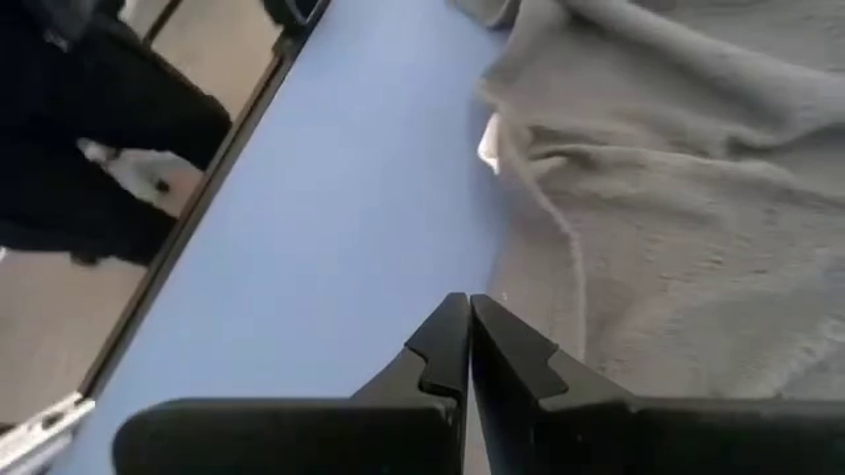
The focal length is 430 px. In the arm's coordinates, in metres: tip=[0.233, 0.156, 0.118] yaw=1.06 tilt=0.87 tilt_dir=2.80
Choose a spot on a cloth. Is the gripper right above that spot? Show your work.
Cloth: at (667, 99)
Going straight down, the gripper lands at: (491, 386)
Error right in the picture ≈ 0.115 m
Error up in the picture ≈ 0.155 m
Picture right, in the arm's axes = (cos(yaw), sin(yaw)) = (cos(1.06), sin(1.06)) = (0.489, 0.872)
Picture up, in the arm's axes = (-sin(yaw), cos(yaw)) = (-0.872, 0.489)
Move = error right × picture right + error up × picture up = 0.115 × (0.489, 0.872) + 0.155 × (-0.872, 0.489) = (-0.079, 0.176) m
Target = tip + move = (0.233, 0.156) + (-0.079, 0.176) = (0.154, 0.332) m
Length of the move = √((-0.079)² + 0.176²) = 0.193 m
Lined up (within 0.02 m)? 0.193 ≥ 0.02, so no
